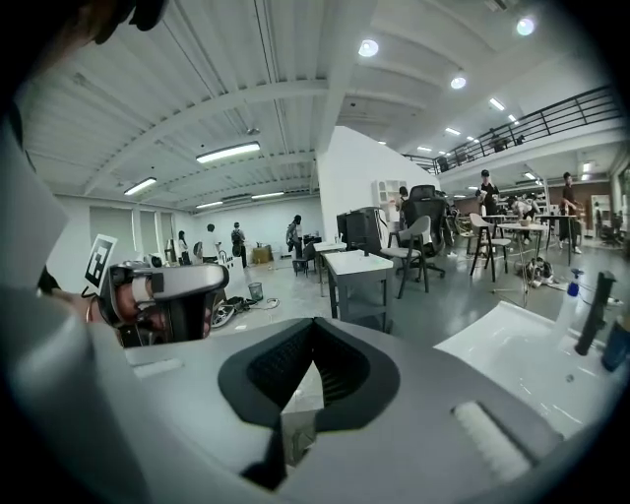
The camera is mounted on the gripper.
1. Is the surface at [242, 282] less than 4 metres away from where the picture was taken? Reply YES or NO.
YES
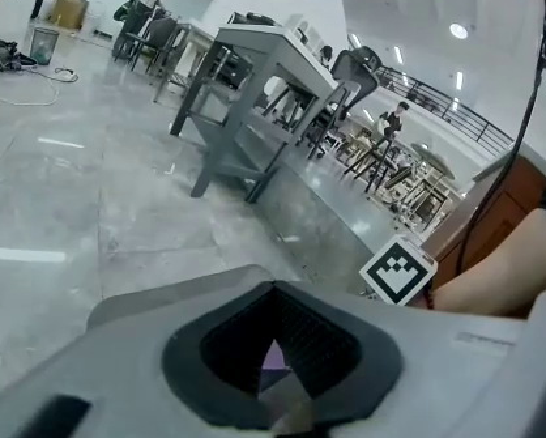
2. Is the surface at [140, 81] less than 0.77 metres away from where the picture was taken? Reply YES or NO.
NO
